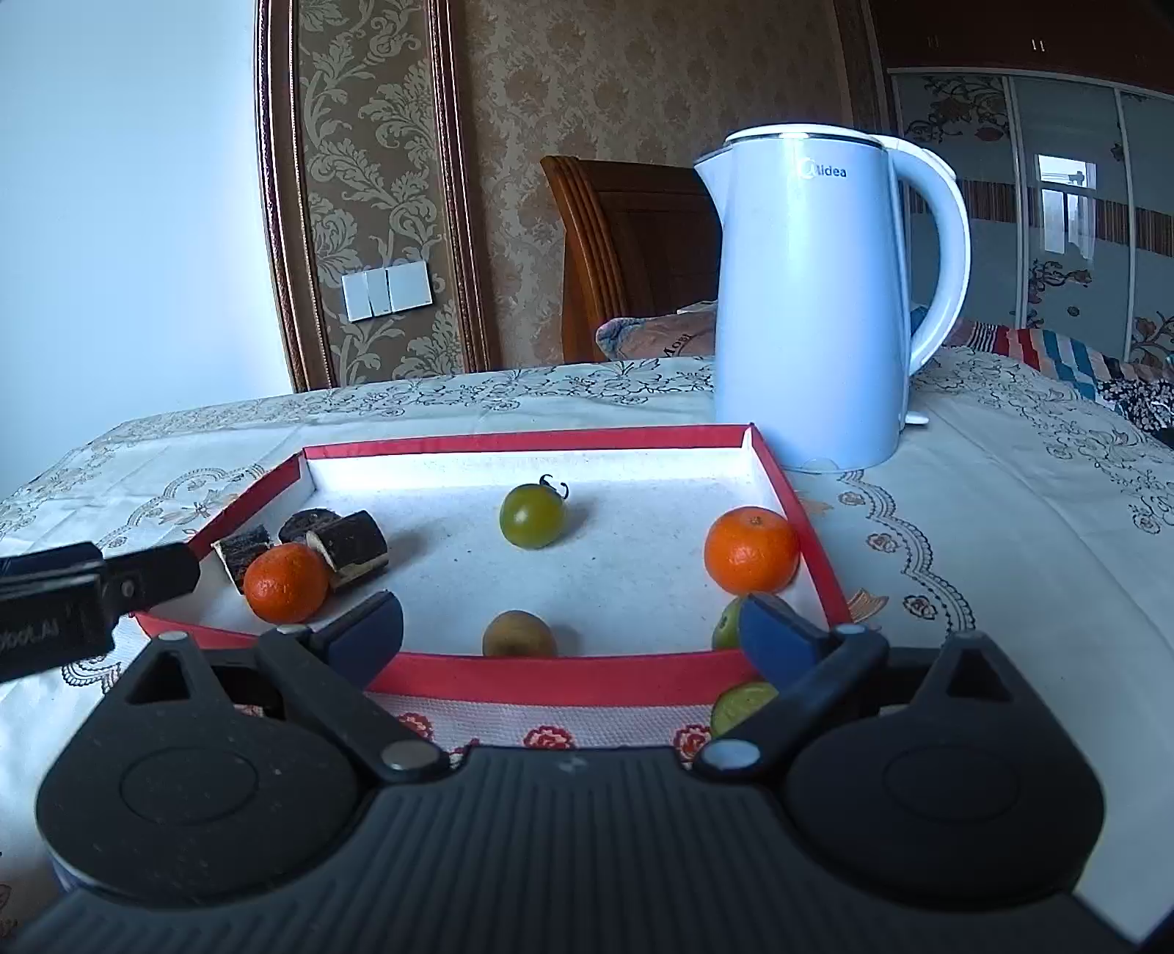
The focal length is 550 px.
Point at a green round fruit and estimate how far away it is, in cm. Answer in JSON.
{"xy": [532, 518], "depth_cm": 27.5}
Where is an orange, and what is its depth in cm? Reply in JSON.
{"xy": [752, 544], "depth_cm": 22.3}
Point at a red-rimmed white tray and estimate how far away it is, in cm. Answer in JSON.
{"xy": [625, 594], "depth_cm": 24.6}
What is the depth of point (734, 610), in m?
0.19
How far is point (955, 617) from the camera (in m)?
0.20
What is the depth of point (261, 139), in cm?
72.3
